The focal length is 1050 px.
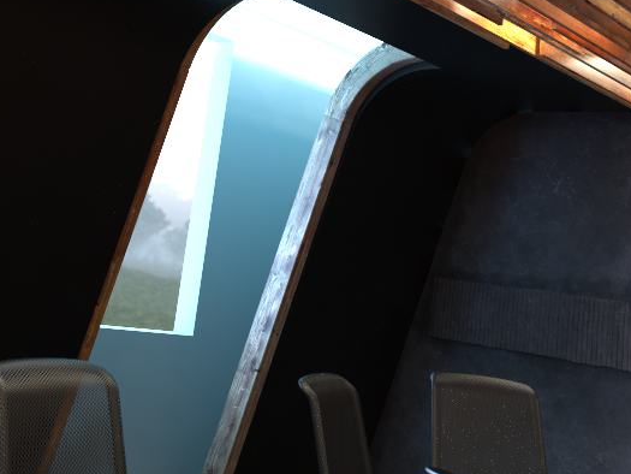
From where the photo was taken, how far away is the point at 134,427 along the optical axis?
25.1 ft

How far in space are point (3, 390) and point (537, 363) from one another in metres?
5.94

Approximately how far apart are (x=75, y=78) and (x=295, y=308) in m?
2.71

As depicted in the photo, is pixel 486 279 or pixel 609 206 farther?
pixel 486 279

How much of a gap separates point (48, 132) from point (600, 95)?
3853 mm

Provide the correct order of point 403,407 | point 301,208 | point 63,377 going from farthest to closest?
point 403,407 → point 301,208 → point 63,377

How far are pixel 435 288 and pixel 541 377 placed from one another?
3.41 ft

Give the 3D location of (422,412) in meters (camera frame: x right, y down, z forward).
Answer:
(0.79, 1.28, 8.65)

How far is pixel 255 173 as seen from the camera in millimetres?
8450

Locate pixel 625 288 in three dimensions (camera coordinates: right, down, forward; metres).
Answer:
(2.12, 0.31, 7.80)

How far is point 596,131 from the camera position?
8.01 meters

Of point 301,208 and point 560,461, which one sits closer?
point 301,208

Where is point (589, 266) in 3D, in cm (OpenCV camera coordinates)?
(193, 17, 796)

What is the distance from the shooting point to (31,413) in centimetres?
280

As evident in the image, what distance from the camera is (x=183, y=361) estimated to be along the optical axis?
7.97 m

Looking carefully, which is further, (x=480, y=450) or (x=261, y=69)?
(x=261, y=69)

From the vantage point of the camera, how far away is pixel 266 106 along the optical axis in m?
8.49

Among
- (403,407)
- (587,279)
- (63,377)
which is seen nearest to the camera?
(63,377)

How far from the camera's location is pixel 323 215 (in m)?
7.47

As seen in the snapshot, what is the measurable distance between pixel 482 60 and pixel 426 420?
3142mm

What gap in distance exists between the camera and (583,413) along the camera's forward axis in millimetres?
7917

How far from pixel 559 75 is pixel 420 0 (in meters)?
2.06

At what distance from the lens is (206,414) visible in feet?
27.0
